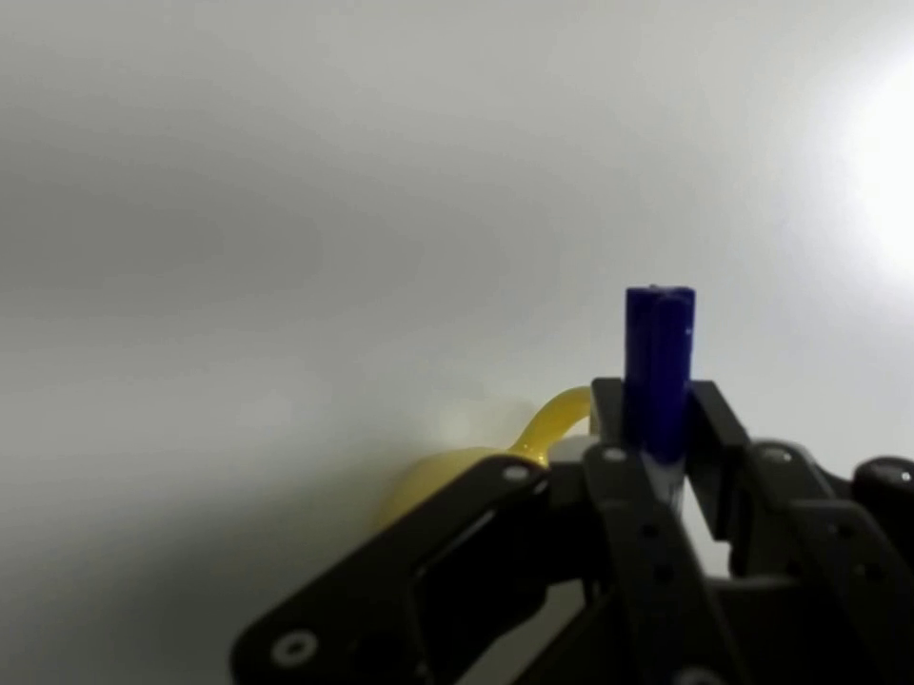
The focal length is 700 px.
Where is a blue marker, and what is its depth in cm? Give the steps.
Location: (654, 377)
Endpoints: (624, 396), (687, 398)
Size in pixels = √((687 - 624)² + (398 - 396)²) = 63 px
Actual size ≈ 1.4 cm
Depth = focal length · actual size / size in pixels = 700 · 1.4 / 63 = 15.6 cm
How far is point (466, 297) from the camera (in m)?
0.289
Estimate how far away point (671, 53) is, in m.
0.325
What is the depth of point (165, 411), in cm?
24.1
